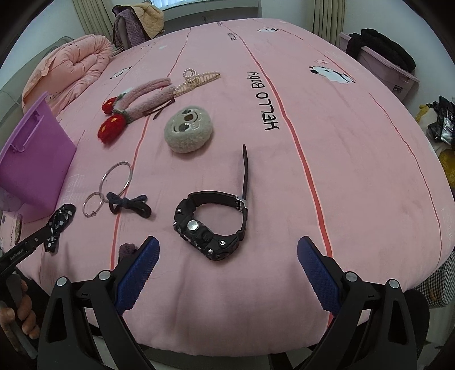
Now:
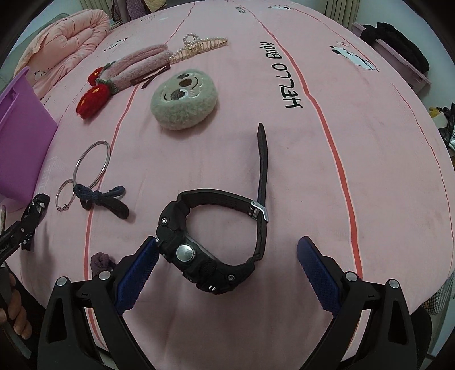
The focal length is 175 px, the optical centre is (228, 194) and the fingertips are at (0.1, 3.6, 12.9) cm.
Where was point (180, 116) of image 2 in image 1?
[186, 143]
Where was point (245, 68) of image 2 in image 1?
[234, 99]
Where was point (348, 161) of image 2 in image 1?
[316, 166]
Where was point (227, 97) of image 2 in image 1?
[220, 125]
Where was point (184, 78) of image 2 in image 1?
[187, 114]
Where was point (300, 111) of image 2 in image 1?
[277, 131]
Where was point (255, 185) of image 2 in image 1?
[241, 188]
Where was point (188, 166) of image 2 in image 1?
[194, 178]
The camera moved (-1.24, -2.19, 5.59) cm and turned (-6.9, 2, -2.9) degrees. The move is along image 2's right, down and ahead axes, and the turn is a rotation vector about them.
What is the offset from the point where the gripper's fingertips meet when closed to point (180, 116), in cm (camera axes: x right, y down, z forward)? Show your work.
Same point in image 1: (186, 143)
Lens distortion: too large to triangulate
Estimated depth ~ 13.9 cm
Right of the camera ~ -4.3 cm
Down from the camera ~ -6.8 cm
Offset = (right, down, depth) - fingertips = (-4.3, -6.8, 13.9) - (0.1, 3.6, 12.9) = (-4.4, -10.4, 1.0) cm
Between the fingers? no
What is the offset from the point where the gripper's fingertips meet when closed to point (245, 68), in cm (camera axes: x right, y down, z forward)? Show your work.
Same point in image 1: (234, 99)
Lens distortion: too large to triangulate
Estimated depth ~ 19.5 cm
Right of the camera ~ 2.3 cm
Down from the camera ~ -17.3 cm
Offset = (right, down, depth) - fingertips = (2.3, -17.3, 19.5) - (0.1, 3.6, 12.9) = (2.2, -20.9, 6.6) cm
Between the fingers? no
